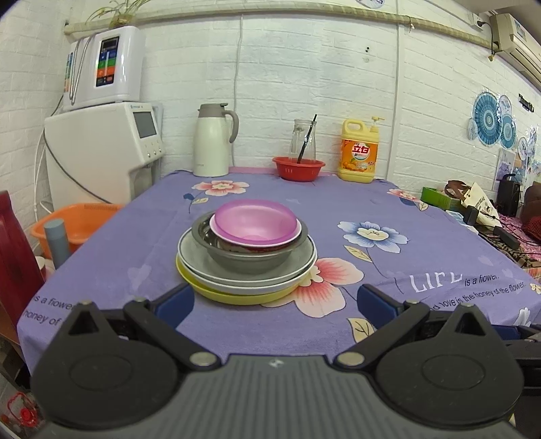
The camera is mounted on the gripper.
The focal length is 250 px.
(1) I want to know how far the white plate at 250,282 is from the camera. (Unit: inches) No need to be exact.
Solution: Roughly 10 in from the viewpoint.
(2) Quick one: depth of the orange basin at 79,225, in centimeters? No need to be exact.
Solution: About 69 cm from the camera.
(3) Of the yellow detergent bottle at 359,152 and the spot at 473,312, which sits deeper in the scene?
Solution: Probably the yellow detergent bottle at 359,152.
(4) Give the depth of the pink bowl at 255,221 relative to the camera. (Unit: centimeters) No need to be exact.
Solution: Looks like 34 cm.
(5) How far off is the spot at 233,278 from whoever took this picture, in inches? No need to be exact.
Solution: It's roughly 10 in from the lens.
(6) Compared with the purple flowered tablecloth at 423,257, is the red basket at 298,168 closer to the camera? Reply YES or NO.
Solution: NO
